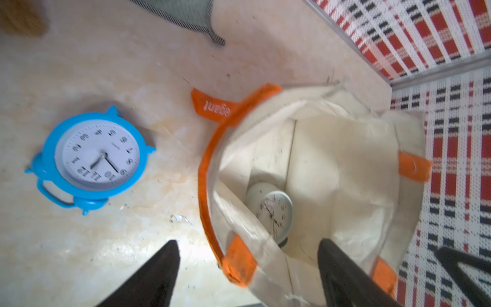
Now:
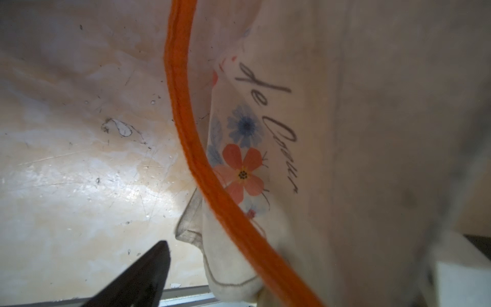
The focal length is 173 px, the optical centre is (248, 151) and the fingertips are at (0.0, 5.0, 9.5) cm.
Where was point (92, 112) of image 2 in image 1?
[165, 214]
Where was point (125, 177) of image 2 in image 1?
[182, 242]
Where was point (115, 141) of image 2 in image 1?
[176, 225]
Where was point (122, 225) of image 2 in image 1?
[183, 270]
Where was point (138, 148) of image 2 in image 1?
[186, 225]
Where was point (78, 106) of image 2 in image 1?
[159, 214]
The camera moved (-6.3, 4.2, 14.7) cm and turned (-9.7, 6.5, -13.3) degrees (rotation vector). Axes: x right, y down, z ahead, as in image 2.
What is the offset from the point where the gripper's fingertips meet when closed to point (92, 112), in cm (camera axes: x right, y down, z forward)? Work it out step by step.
In image 1: (165, 214)
Lens distortion: small, but non-square pixels can throw off triangulation
Estimated depth ~ 13.7 cm
Right of the camera ~ -12.4 cm
Down from the camera ~ -2.9 cm
From the fingertips = (right, down, depth) - fingertips = (-12.4, -2.9, 13.7) - (0.0, 5.0, 9.5) = (-12.4, -7.9, 4.2) cm
Between the fingers? no
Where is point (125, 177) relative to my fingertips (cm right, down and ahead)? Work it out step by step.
In image 1: (182, 242)
Lens distortion: small
With the camera's turn undone = (182, 242) rotated by (9.7, -6.5, 13.3) degrees = (148, 192)
Shift in x = 148 - 125 = 23 px
Pixels from centre = 148 - 248 = -100 px
Depth = (focal length * move right - pixels from centre * move ahead) / shift = (173 * (-6.3) - (-100) * 14.7) / 23 = (-1089.9 - (-1470)) / 23 = 380.1 / 23 = 16.5 cm
Right of the camera ~ -11.8 cm
Down from the camera ~ 2.3 cm
From the fingertips = (right, down, depth) - fingertips = (-11.8, 2.3, 16.5) - (0.0, 5.0, 9.5) = (-11.8, -2.7, 7.0) cm
Between the fingers? no
